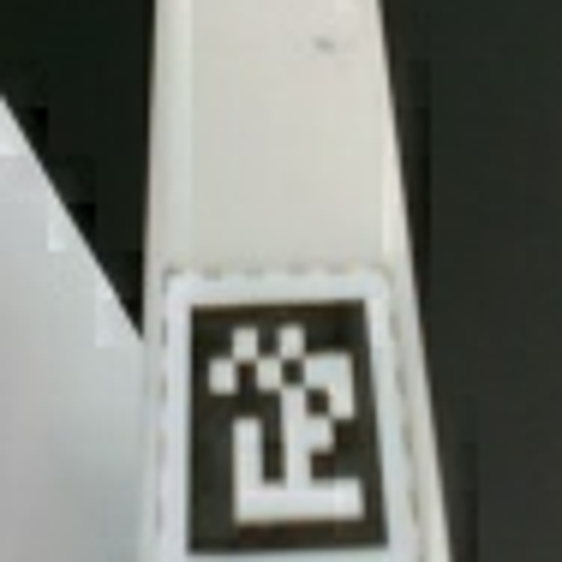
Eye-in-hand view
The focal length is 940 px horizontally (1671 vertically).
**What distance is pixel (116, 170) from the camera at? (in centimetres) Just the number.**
22.0

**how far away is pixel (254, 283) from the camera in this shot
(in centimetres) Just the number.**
10.4

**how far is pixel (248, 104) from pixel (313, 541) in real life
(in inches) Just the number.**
1.5

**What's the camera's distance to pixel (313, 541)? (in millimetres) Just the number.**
91

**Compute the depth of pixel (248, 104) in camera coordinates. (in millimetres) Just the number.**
116

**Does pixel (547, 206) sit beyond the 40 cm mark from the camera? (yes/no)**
No.

